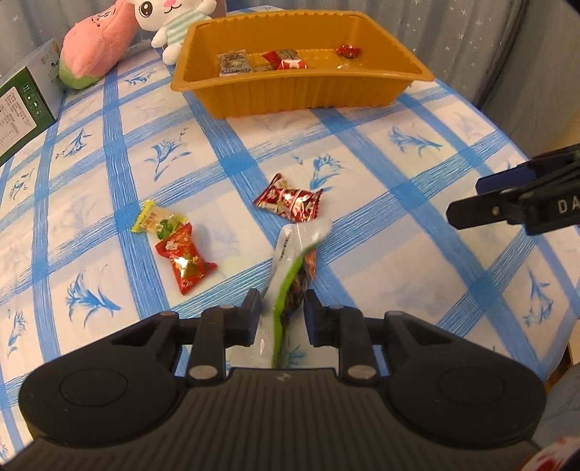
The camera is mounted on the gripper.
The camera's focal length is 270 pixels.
From where the picture was taken, point (x=463, y=268) is about 7 inches away.
The camera's distance to point (x=473, y=213) comes out to 6 inches.
Point (x=266, y=337) has a depth from the camera of 6 inches.
Point (x=277, y=215) lies at roughly 9 inches from the camera.
In this image, the depth of point (x=368, y=241) is roughly 8 inches.
The real-world distance between point (x=239, y=56) and point (x=266, y=337) is approximately 13 inches.
The distance from the camera to point (x=239, y=56) is 12 inches.
From the viewpoint of this photo, point (x=116, y=227) is 8 inches away.
